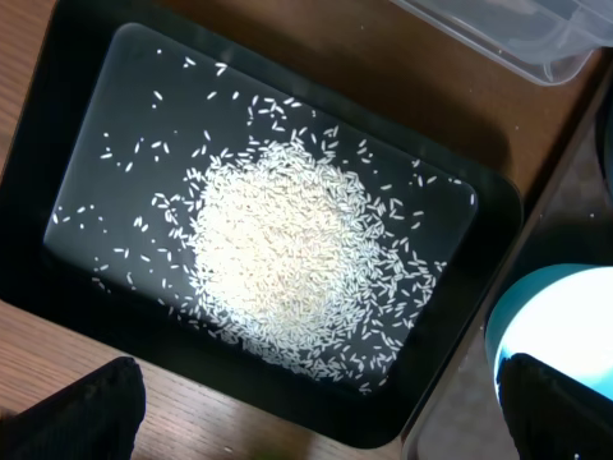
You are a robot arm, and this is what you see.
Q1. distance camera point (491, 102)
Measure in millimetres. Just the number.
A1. 250

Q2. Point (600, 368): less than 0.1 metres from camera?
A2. no

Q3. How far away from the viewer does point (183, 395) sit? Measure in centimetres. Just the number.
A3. 29.8

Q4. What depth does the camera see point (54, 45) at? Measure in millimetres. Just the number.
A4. 216

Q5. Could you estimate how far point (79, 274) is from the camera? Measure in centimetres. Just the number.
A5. 27.9

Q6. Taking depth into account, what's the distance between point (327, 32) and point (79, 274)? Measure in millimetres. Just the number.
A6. 222

